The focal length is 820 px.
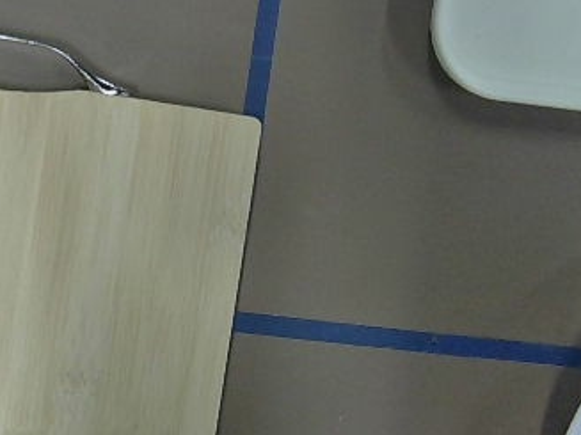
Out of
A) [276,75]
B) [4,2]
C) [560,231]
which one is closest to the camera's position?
[4,2]

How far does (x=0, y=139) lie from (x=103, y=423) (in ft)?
0.439

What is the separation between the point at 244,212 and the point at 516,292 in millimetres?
140

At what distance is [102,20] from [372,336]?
191 millimetres

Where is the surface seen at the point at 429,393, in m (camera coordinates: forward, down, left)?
(0.406, 0.084, -0.066)

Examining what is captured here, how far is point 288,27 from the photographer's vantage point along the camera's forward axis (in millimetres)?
372

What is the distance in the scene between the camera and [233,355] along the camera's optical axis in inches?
15.01

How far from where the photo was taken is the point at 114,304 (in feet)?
1.178

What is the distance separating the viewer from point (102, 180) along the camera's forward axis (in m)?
0.353

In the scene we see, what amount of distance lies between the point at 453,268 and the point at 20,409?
0.688 ft

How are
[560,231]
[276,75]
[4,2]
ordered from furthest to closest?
[560,231] → [276,75] → [4,2]

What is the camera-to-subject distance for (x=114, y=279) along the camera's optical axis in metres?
0.358

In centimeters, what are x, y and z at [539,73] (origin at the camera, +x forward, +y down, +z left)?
(39.7, -6.7, -11.5)

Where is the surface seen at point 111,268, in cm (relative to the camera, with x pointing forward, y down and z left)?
(35.7, 2.3, 7.9)

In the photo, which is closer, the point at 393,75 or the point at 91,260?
the point at 91,260

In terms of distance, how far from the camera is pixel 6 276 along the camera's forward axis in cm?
34.7

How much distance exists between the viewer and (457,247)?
40.1 cm

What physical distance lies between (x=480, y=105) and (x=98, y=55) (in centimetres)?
17.8

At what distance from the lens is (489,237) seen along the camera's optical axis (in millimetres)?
404

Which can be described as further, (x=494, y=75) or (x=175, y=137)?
(x=494, y=75)

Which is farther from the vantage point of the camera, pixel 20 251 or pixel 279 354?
pixel 279 354

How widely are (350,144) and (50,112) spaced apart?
13.6cm

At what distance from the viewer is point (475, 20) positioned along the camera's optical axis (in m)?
0.387
